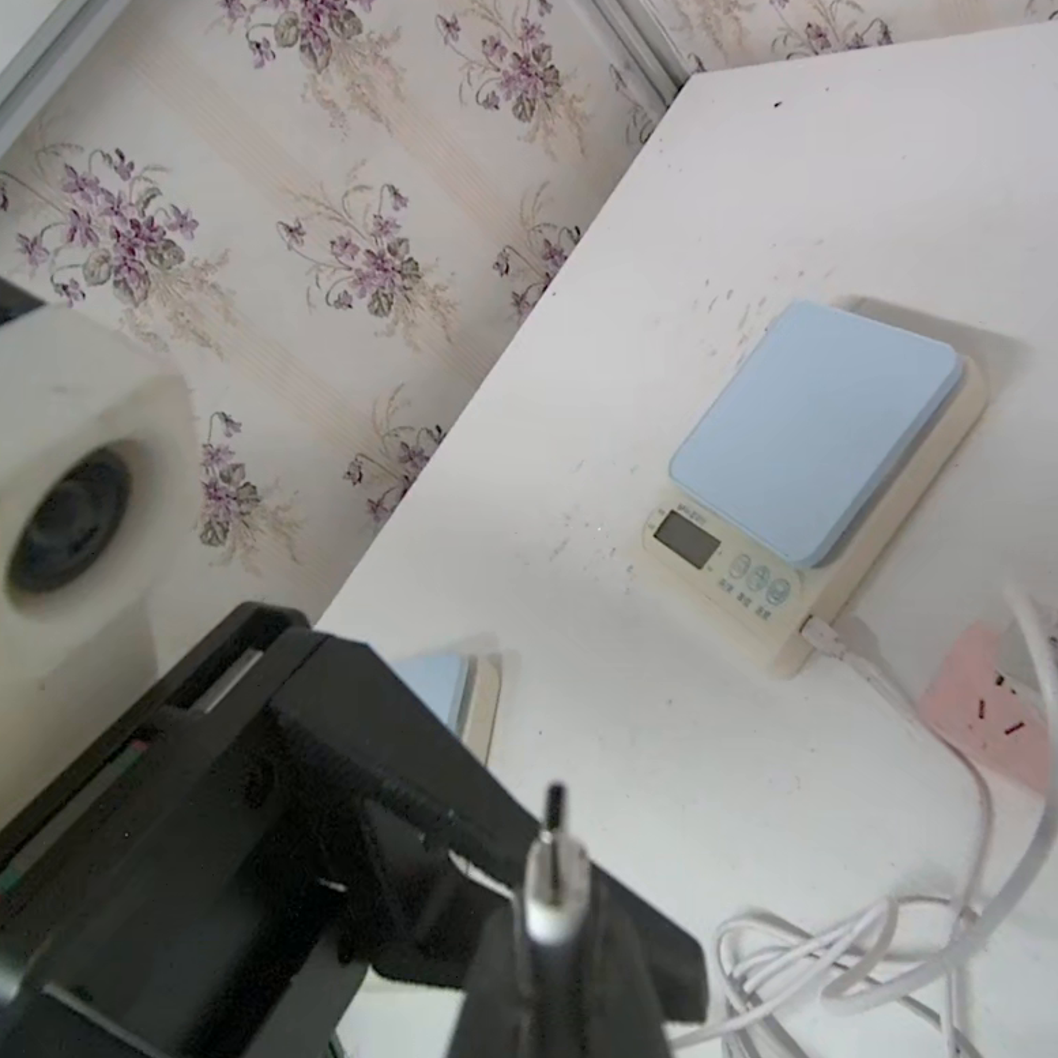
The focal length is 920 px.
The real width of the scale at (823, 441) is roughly 16.8 cm.
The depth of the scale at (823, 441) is 45.9 cm.
